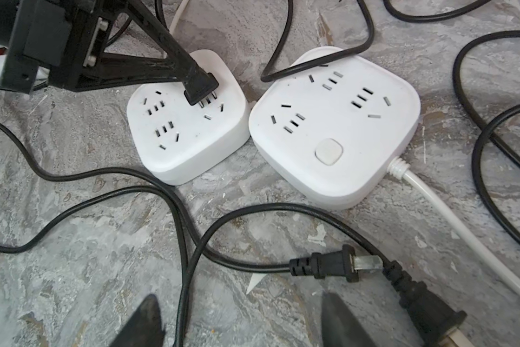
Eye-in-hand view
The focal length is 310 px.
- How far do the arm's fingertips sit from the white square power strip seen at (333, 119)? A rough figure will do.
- 148 millimetres away.
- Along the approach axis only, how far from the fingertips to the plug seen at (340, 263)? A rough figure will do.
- About 68 millimetres, forward only.
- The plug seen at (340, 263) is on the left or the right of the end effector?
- Right, that's it.
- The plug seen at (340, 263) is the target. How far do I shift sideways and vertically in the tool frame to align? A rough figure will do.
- You'd move 55 millimetres right and 54 millimetres down.
